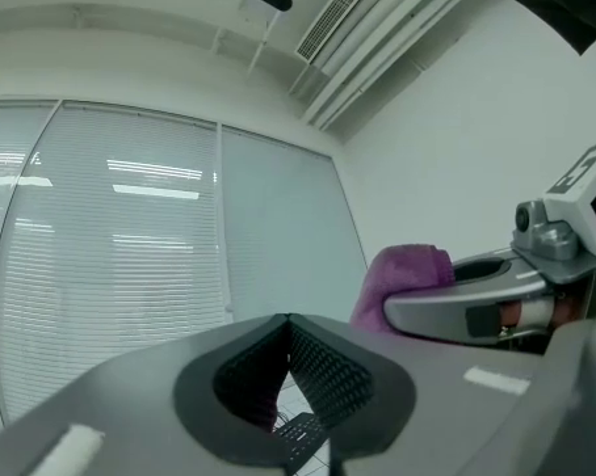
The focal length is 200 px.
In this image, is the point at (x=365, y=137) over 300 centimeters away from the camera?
No.

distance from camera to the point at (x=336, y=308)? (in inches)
48 inches.

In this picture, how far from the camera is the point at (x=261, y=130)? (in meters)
1.48 meters.

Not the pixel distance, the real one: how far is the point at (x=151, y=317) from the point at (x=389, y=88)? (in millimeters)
2418 millimeters.

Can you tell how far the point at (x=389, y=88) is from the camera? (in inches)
58 inches.

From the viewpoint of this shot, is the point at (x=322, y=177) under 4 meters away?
Yes.

